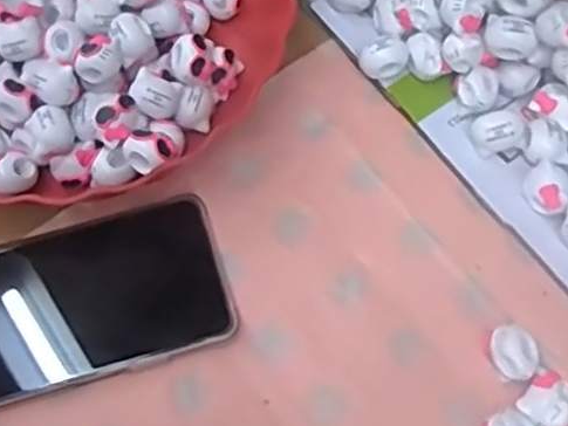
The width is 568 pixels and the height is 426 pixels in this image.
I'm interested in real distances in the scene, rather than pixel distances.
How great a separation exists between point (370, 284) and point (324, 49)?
0.461 feet

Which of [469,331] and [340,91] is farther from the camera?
[340,91]

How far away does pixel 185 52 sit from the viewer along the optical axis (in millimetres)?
384

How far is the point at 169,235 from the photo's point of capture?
0.383 metres

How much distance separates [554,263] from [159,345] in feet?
0.641

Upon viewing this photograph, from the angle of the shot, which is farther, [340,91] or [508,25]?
[340,91]

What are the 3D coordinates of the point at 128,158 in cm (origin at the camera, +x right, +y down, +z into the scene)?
(-7.6, -2.6, 36.8)

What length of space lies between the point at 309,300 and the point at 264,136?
92 mm

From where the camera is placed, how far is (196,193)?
15.60 inches

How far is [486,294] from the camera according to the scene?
0.389m

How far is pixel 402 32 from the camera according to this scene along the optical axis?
0.410 meters

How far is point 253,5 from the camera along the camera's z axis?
1.420ft

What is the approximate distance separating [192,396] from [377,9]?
0.225 meters

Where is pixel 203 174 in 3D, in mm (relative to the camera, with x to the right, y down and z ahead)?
(-43, -20, 405)

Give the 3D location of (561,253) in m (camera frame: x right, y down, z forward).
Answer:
(0.135, 0.019, 0.386)

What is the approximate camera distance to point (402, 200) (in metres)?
0.406

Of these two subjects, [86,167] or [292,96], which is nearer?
[86,167]

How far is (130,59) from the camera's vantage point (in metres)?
0.389

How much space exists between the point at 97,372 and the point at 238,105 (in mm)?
158

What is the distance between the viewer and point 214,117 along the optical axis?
0.412m

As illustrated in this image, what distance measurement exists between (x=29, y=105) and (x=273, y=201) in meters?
0.134
